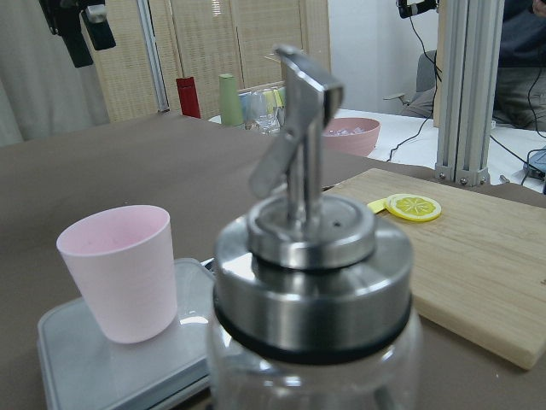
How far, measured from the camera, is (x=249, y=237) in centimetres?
20.2

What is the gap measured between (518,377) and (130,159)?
855mm

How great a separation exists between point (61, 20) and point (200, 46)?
1.691 m

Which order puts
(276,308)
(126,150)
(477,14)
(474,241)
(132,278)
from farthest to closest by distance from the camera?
(126,150), (477,14), (474,241), (132,278), (276,308)

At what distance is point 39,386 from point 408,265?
302 millimetres

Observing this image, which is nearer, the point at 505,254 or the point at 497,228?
the point at 505,254

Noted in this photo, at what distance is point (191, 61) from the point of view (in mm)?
2014

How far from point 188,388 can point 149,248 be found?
0.330 ft

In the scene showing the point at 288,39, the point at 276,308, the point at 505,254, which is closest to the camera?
the point at 276,308

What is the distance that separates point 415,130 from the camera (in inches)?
48.75

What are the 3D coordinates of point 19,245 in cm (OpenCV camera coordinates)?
(-36.3, 6.0, 56.1)

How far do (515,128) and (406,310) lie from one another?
4.233 feet

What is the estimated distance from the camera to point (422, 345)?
0.306 metres

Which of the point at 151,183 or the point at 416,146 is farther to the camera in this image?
the point at 416,146

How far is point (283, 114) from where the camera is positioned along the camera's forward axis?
1.268 m

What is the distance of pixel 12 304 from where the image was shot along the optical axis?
42.5 centimetres

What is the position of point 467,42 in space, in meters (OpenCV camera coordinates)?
(0.247, -0.206, 0.502)

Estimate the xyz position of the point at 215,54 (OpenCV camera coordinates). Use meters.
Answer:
(-0.311, -0.792, 2.091)

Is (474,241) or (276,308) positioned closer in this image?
(276,308)

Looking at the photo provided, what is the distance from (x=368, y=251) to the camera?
197mm

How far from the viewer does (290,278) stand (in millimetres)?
185

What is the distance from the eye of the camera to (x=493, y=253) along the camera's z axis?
15.22 inches

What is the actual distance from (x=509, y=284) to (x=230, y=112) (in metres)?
0.994
